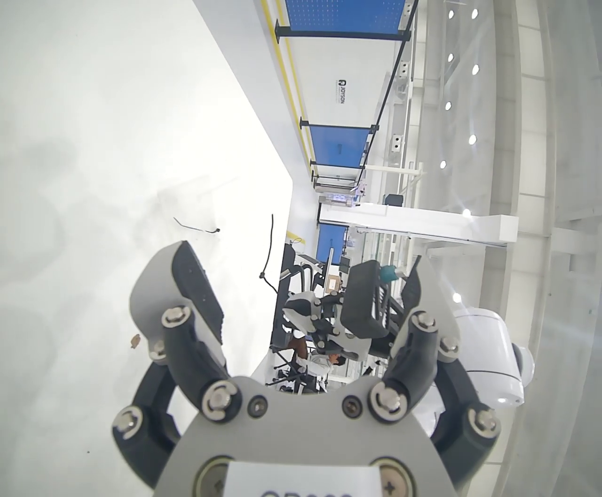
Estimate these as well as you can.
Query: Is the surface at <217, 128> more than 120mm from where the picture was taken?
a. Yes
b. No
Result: a
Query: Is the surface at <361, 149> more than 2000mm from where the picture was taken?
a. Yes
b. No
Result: a
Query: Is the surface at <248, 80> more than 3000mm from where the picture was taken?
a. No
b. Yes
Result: a
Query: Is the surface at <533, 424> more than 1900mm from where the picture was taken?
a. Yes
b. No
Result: a
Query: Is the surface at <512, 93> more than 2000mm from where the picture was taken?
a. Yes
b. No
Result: a
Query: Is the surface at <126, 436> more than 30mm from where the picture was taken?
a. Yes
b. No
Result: a
